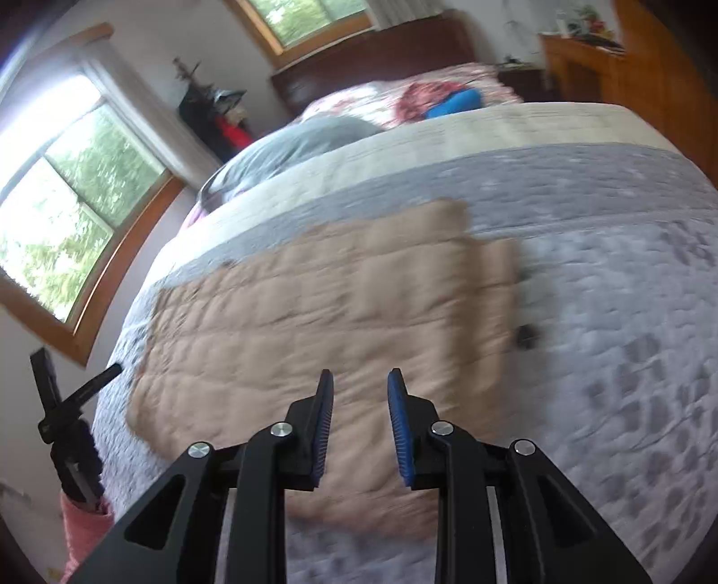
am i right that the surface at (x=313, y=109) is further from camera than the surface at (x=389, y=468)
True or false?
True
Between the surface at (x=243, y=333) and the surface at (x=209, y=118), which is further from where the shot was taken?
The surface at (x=209, y=118) is further.
How far into the scene is the surface at (x=326, y=250), counting from the camera?
The camera is 27.5 cm from the surface at (x=326, y=250).
